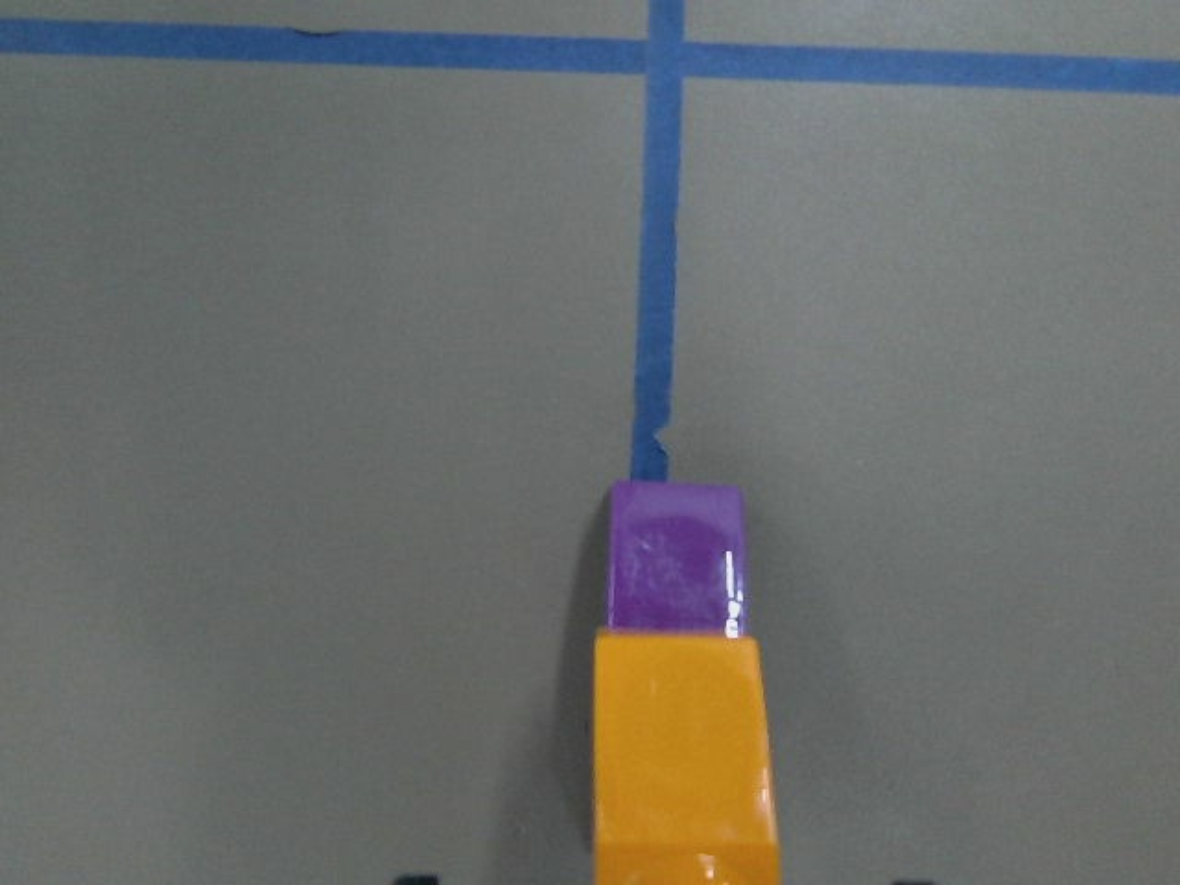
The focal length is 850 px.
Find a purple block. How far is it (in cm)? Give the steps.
Location: (677, 535)
Edges: (611, 555), (744, 562)
Size in the image = sqrt((744 - 611)**2 + (562 - 555)**2) = 133 px
Physical size ~ 3.0 cm
Depth = focal length * physical size / size in the image = 850 * 3.0 / 133 = 19.2 cm
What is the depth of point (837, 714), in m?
0.22
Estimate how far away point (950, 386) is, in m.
0.22
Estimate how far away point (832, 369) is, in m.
0.23
